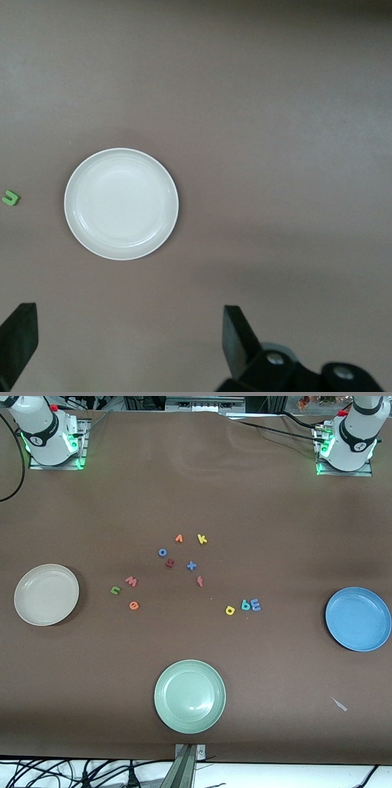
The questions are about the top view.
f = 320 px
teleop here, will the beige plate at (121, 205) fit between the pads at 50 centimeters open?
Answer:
Yes.
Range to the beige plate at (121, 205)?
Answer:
0.569 meters.
